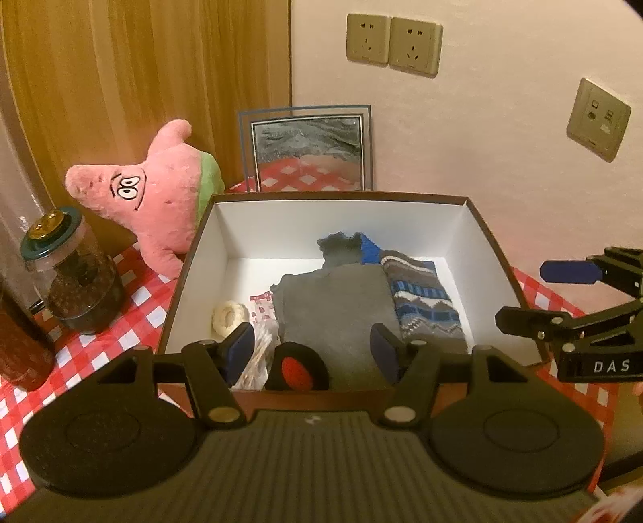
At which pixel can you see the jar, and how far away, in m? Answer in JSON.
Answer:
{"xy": [76, 274], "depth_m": 0.283}

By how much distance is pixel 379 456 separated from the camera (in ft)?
0.156

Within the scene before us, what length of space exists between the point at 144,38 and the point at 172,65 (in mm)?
70

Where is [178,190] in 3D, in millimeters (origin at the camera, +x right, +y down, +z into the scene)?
(-175, -87, 361)

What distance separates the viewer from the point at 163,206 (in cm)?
35.6

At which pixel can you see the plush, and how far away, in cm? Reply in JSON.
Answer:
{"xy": [157, 201], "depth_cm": 35.2}

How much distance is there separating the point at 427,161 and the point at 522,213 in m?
0.181

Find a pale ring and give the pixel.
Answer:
(229, 318)

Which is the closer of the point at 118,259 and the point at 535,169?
the point at 535,169

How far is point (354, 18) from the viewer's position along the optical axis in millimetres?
382

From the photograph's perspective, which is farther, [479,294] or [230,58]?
[230,58]

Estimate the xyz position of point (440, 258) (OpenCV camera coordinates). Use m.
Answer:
(0.199, 0.004, 0.439)

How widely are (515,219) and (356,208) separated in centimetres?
26.7

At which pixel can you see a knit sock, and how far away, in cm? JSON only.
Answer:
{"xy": [422, 298], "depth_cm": 30.5}

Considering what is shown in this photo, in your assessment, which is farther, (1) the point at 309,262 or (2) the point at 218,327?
(1) the point at 309,262

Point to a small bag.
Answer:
(259, 354)

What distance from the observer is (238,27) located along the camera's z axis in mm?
395

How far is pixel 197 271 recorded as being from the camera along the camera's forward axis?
0.307 meters

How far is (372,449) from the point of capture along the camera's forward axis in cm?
4.9

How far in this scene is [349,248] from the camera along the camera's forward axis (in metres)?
0.391

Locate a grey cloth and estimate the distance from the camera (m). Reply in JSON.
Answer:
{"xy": [336, 302], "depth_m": 0.324}

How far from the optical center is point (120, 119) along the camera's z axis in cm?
34.0

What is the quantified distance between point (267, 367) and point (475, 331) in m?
0.259
